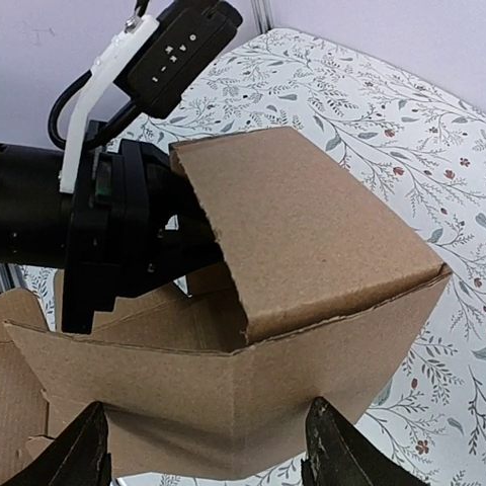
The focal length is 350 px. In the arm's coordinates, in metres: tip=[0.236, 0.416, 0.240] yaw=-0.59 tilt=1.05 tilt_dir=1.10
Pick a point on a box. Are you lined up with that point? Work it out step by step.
Box: at (208, 379)
Going straight down, the gripper lands at: (205, 418)
Gap right in the image ≈ 0.006 m
Gap up in the image ≈ 0.007 m
Image right, in the arm's axes = (cos(yaw), sin(yaw)) = (cos(-0.59), sin(-0.59)) = (0.831, -0.556)
Image up, in the arm's axes = (-sin(yaw), cos(yaw)) = (0.556, 0.831)
Move = gap right * image right + gap up * image up = 0.006 * (0.831, -0.556) + 0.007 * (0.556, 0.831) = (0.009, 0.002) m
Goal = tip + move = (0.236, 0.416) + (0.009, 0.002) = (0.245, 0.418) m
Distance to move = sqrt(0.009^2 + 0.002^2) = 0.009 m
Lined up (within 0.02 m)? 0.009 < 0.02, so yes
